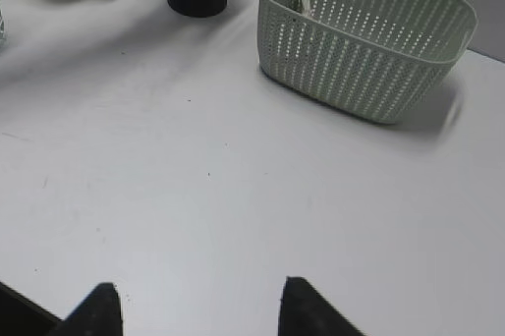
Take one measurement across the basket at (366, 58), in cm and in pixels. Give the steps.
Physical size ~ 19.0 cm
Edges: (260, 61), (456, 61)
Apparent size = 456 - 260 = 196 px
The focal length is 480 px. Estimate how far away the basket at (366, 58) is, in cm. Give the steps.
Depth = focal length * physical size / apparent size = 480 * 19.0 / 196 = 46.5 cm
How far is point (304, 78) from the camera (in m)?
0.503
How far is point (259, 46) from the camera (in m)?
0.514
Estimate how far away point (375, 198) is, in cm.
44.0
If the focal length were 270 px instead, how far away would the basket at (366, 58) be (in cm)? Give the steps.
Depth = focal length * physical size / apparent size = 270 * 19.0 / 196 = 26.2 cm
